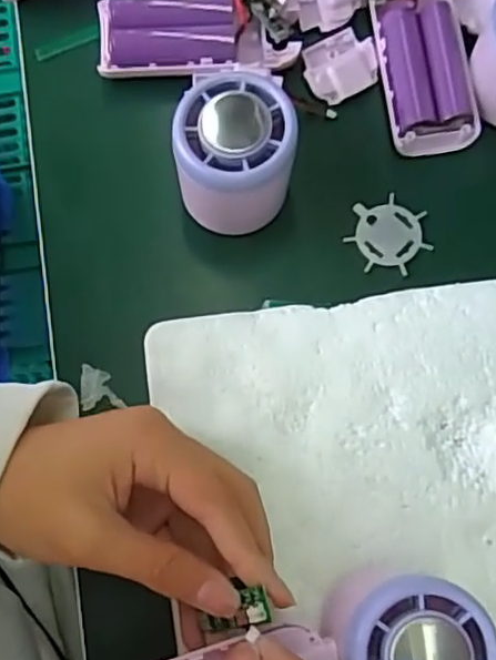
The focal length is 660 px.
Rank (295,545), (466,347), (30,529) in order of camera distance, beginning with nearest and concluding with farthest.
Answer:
(30,529) < (295,545) < (466,347)

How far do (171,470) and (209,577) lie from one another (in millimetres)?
45

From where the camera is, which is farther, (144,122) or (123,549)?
(144,122)

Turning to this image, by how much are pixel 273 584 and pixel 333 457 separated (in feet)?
0.26

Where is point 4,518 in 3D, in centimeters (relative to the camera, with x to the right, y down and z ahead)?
(-9.6, 7.5, 24.7)

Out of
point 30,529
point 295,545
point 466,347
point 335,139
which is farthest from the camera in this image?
point 335,139

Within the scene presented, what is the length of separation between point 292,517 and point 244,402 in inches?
2.32

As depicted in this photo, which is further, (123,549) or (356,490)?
(356,490)

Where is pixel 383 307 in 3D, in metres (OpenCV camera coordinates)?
(0.065, -0.008, 0.335)

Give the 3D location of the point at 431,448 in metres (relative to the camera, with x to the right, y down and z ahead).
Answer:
(0.085, 0.058, 0.313)

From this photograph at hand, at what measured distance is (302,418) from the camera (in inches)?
12.41

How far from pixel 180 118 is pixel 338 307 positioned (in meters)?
0.11

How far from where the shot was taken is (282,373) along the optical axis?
323 millimetres

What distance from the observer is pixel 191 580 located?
0.821ft

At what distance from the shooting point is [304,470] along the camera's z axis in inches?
12.10

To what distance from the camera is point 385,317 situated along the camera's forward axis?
33.2cm

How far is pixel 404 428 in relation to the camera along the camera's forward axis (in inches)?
12.43

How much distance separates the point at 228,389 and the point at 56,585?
0.779 ft

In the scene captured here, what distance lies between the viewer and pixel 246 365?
12.75 inches

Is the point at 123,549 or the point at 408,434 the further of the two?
the point at 408,434

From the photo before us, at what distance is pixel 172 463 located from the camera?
25.7cm

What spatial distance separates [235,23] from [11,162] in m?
0.46

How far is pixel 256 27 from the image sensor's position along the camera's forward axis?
1.240 ft
